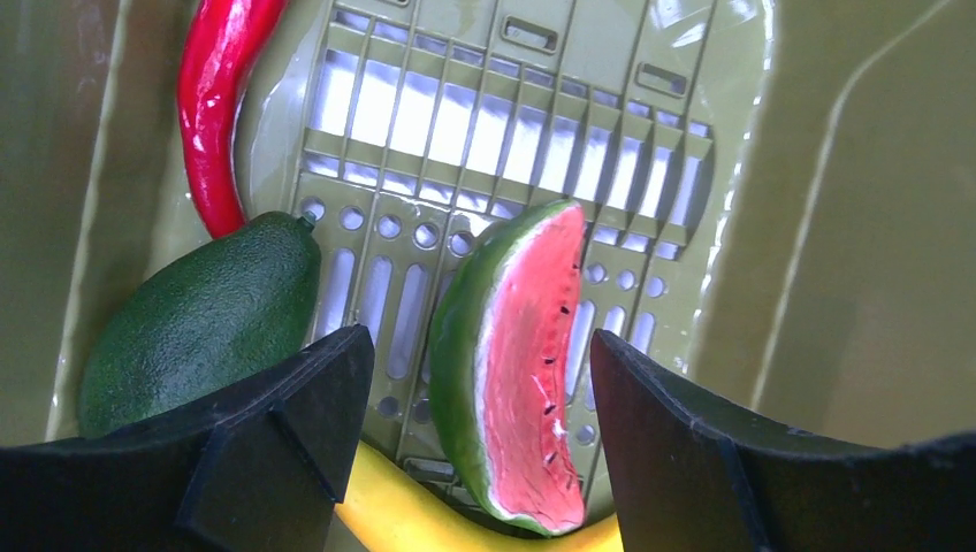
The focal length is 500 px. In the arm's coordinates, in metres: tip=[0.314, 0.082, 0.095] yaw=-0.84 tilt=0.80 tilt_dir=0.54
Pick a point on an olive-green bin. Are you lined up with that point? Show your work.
Olive-green bin: at (750, 127)
Going straight down, the gripper lands at: (465, 316)
Error right in the image ≈ 0.141 m
Error up in the image ≈ 0.081 m
Image right, in the arm's axes = (cos(yaw), sin(yaw)) = (cos(-0.84), sin(-0.84)) = (0.667, -0.745)
Image up, in the arm's axes = (-sin(yaw), cos(yaw)) = (0.745, 0.667)
Move = error right * image right + error up * image up = 0.141 * (0.667, -0.745) + 0.081 * (0.745, 0.667) = (0.154, -0.051) m
Goal = tip + move = (0.314, 0.082) + (0.154, -0.051) = (0.468, 0.031) m
Length of the move = sqrt(0.154^2 + (-0.051)^2) = 0.162 m
Lined up (within 0.02 m)? 0.162 >= 0.02, so no
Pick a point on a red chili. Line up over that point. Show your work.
Red chili: at (231, 28)
Going straight down, the gripper lands at: (465, 316)
Error right in the image ≈ -0.078 m
Error up in the image ≈ 0.099 m
Image right, in the arm's axes = (cos(yaw), sin(yaw)) = (cos(-0.84), sin(-0.84)) = (0.667, -0.745)
Image up, in the arm's axes = (-sin(yaw), cos(yaw)) = (0.745, 0.667)
Move = error right * image right + error up * image up = -0.078 * (0.667, -0.745) + 0.099 * (0.745, 0.667) = (0.022, 0.124) m
Goal = tip + move = (0.314, 0.082) + (0.022, 0.124) = (0.336, 0.206) m
Length of the move = sqrt(0.022^2 + 0.124^2) = 0.126 m
Already lined up (within 0.02 m)? 0.126 >= 0.02, so no
